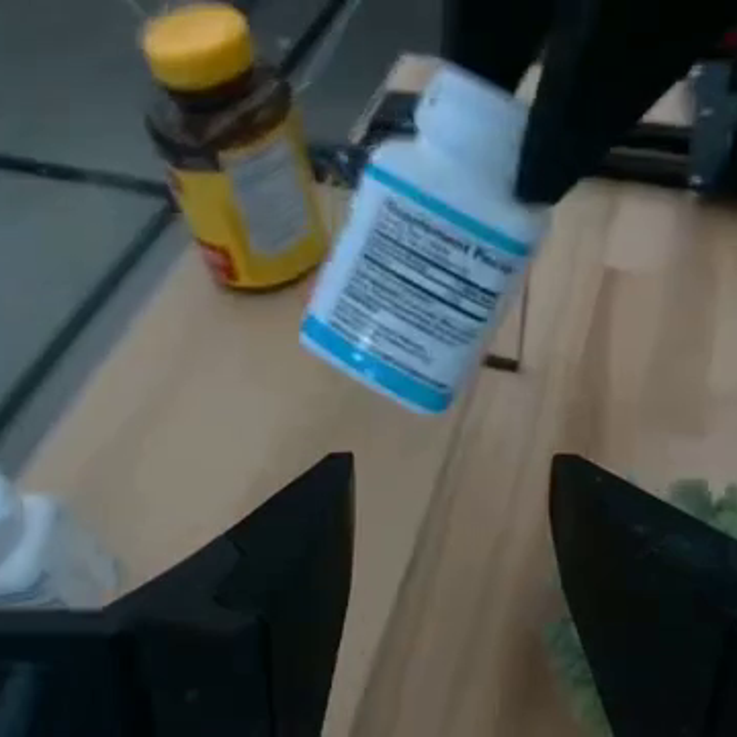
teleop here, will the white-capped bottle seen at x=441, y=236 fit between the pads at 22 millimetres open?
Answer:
no
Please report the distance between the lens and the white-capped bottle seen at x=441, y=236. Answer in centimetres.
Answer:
16.4 centimetres
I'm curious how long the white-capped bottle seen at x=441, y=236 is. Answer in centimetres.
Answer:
8.2 centimetres
